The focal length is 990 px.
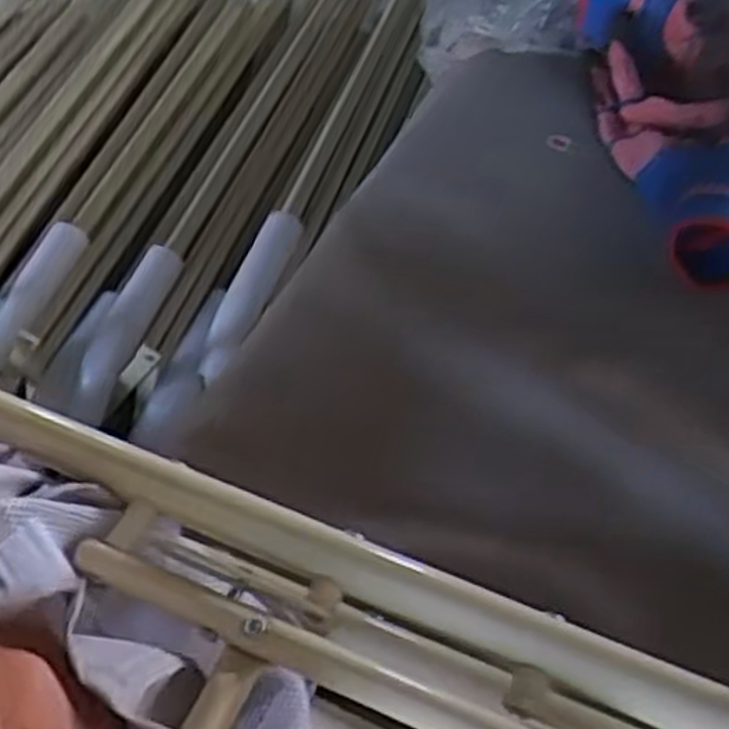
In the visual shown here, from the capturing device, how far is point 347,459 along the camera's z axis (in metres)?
0.457

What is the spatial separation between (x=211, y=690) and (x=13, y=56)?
1255 millimetres

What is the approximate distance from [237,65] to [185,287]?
33.8 centimetres

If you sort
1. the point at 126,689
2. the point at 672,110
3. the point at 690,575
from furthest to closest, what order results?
the point at 672,110 > the point at 690,575 > the point at 126,689

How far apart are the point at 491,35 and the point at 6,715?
1.953ft

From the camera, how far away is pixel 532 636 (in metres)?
0.311

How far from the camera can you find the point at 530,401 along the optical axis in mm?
464

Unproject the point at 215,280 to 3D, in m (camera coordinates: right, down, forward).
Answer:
(-0.142, -0.080, 0.946)

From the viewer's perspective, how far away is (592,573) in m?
0.420

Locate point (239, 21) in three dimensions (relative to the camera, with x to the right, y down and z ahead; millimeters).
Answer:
(-148, -405, 1160)

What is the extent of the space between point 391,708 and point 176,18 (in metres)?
1.106

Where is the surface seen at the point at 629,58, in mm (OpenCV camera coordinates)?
(155, -178, 566)

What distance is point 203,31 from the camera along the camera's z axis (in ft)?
3.918

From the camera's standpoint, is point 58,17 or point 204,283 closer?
point 204,283

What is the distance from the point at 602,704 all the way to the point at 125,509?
175mm

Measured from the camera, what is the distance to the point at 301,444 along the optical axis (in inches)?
18.24

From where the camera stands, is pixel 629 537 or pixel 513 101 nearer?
pixel 629 537

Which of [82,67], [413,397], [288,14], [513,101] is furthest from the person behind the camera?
[82,67]

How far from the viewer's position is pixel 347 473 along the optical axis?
45.3 centimetres

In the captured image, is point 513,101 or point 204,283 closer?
point 513,101

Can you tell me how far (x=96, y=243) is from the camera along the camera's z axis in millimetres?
961

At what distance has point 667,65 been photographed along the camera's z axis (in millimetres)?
552
